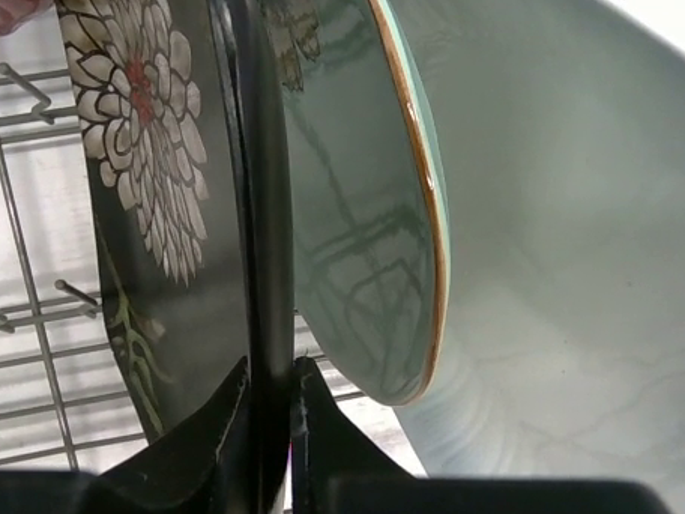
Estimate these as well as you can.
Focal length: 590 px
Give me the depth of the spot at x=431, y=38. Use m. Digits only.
0.220

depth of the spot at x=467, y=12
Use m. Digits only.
0.198

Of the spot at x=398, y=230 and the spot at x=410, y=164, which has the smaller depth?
spot at x=410, y=164

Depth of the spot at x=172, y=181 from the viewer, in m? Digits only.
0.174

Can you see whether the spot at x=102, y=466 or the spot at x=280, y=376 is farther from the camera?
spot at x=102, y=466

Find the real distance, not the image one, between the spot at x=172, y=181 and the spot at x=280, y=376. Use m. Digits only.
0.083

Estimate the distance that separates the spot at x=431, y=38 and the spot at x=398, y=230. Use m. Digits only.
0.084

